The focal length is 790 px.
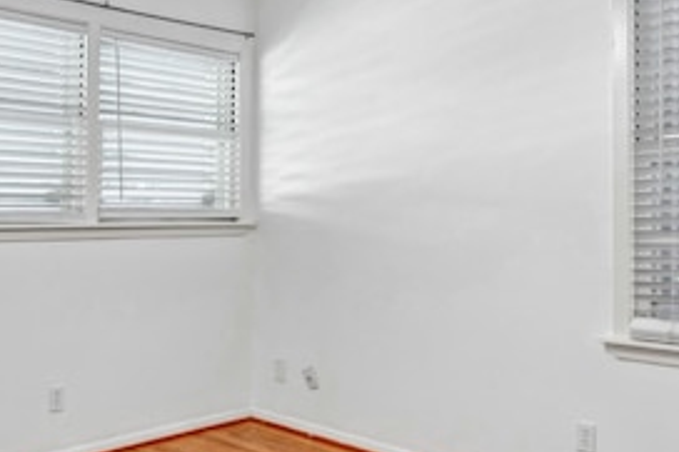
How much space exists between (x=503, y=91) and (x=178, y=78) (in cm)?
168

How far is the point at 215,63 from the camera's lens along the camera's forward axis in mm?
4314

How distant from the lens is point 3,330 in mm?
3311

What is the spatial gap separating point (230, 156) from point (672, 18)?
2261 millimetres

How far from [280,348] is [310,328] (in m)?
0.26

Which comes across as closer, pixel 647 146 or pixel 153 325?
pixel 647 146

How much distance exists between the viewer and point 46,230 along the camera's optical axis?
344 cm

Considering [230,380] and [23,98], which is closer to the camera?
[23,98]

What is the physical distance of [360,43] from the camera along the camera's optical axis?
3947 millimetres

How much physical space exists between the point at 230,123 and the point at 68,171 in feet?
3.60

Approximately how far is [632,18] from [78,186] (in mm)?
2447

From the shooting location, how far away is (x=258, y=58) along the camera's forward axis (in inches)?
175

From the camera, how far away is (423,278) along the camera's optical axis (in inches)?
148

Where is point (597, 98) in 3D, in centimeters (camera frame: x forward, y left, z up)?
(323, -97, 50)

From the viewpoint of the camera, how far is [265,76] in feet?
14.4

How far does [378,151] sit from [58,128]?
1.54m

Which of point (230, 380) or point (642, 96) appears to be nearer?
point (642, 96)

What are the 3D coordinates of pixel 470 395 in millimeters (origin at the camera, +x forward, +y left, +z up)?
(3599, -548, -738)

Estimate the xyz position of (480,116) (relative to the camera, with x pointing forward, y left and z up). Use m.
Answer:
(3.54, -0.59, 0.48)

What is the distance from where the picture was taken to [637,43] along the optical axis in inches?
124

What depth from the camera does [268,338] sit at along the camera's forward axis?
4.42 metres
